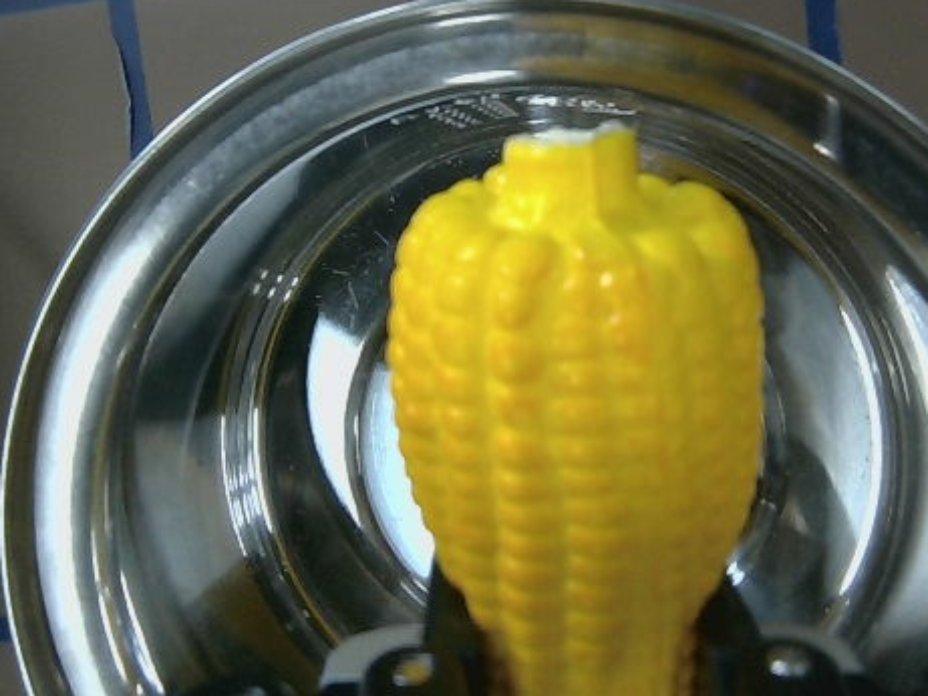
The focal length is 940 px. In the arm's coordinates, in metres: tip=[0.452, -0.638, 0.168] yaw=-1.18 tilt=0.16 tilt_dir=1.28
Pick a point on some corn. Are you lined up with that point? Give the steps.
Corn: at (576, 336)
Spot straight below the gripper: (573, 586)
Error right in the picture: about 0.004 m
Error up in the picture: about 0.047 m
Picture right, in the arm's axes = (cos(yaw), sin(yaw)) = (cos(-1.18), sin(-1.18)) = (0.381, -0.925)
Picture up, in the arm's axes = (-sin(yaw), cos(yaw)) = (0.925, 0.381)
Move = error right * picture right + error up * picture up = 0.004 * (0.381, -0.925) + 0.047 * (0.925, 0.381) = (0.045, 0.014) m
Goal = tip + move = (0.452, -0.638) + (0.045, 0.014) = (0.497, -0.624) m
Length of the move = sqrt(0.045^2 + 0.014^2) = 0.047 m
Lined up (within 0.02 m)? 0.047 >= 0.02, so no
